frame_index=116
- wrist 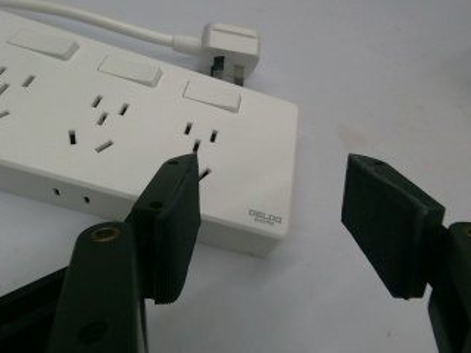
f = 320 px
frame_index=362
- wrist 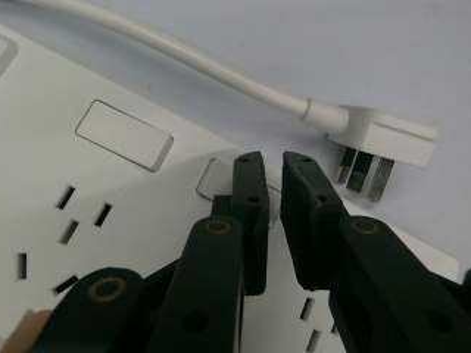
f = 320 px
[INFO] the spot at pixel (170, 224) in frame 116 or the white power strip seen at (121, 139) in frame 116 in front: the spot at pixel (170, 224) in frame 116
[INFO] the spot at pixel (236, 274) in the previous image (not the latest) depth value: 14.6 cm
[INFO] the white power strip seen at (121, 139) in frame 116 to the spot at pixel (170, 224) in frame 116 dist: 8.3 cm
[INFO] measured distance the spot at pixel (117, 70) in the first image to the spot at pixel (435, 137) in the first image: 22.6 cm
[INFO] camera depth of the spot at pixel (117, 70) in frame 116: 16.4 cm
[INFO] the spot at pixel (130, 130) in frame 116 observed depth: 14.7 cm
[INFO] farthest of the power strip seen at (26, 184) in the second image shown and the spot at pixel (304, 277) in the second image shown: the power strip seen at (26, 184) in the second image shown
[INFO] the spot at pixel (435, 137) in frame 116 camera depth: 23.6 cm
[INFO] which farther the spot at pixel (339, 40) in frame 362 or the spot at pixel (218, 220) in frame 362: the spot at pixel (339, 40) in frame 362
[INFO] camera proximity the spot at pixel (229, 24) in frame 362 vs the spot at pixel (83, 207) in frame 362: the spot at pixel (83, 207) in frame 362
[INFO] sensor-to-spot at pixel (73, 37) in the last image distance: 13.4 cm
